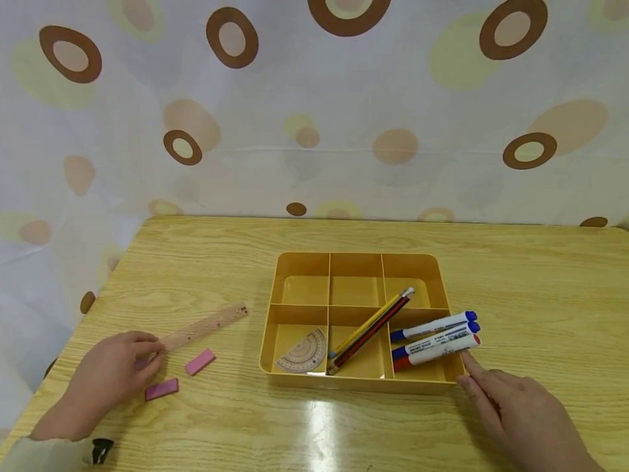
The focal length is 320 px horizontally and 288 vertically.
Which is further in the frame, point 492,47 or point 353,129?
point 353,129

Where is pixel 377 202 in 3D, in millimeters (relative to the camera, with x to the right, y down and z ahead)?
(127, -74, 658)

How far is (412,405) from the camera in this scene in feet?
1.458

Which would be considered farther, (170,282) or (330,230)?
(330,230)

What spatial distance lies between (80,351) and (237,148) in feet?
1.488

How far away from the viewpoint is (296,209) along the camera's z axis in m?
0.700

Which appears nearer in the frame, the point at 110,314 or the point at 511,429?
the point at 511,429

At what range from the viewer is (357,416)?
43.7 cm

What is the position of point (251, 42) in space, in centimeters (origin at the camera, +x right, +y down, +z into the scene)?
(-8.3, -28.2, 42.7)

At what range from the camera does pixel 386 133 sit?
537mm

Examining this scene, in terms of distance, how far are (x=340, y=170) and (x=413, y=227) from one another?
203 millimetres

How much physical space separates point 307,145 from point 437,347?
40.5 centimetres

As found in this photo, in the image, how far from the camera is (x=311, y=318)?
53.0cm

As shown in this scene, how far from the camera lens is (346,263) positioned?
0.525 meters

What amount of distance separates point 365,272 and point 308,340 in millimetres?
150

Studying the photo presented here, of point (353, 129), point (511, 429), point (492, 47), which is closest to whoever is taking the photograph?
point (511, 429)

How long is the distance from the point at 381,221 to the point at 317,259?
0.220 meters

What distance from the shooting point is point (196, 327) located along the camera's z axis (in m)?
0.535

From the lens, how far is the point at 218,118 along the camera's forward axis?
52.9cm

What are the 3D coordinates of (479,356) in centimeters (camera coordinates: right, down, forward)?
(24.7, 19.9, 48.9)

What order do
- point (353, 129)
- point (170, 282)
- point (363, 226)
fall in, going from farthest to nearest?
1. point (363, 226)
2. point (170, 282)
3. point (353, 129)

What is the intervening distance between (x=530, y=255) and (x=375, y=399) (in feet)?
1.323

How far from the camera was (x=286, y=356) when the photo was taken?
0.495 m
